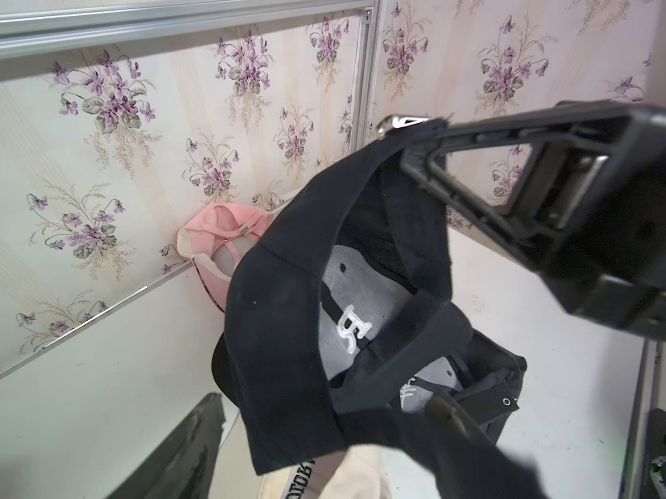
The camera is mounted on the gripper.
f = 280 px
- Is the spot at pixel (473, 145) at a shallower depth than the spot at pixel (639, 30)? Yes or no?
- Yes.
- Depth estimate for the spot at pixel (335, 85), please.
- 696mm.
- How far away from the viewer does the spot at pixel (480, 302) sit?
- 550mm.
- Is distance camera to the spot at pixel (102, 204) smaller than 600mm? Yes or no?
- Yes.
